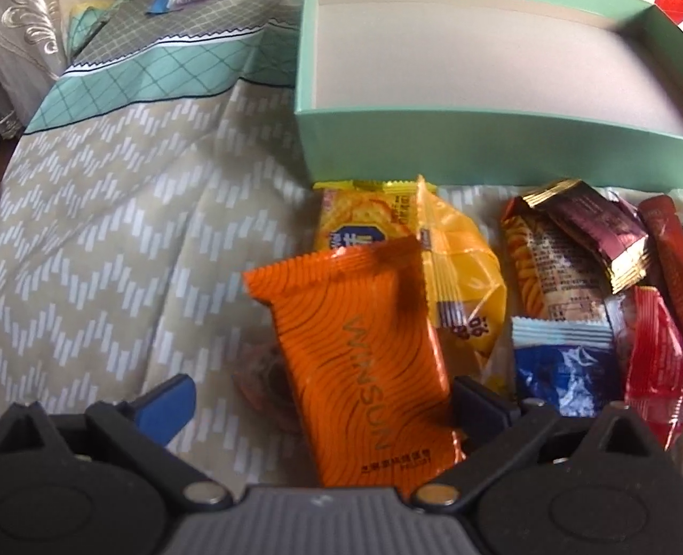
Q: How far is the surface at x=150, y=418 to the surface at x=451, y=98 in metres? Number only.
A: 0.253
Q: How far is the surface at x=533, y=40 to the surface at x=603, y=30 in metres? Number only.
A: 0.130
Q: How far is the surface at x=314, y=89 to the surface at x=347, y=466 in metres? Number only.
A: 0.234
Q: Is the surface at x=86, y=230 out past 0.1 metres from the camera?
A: yes
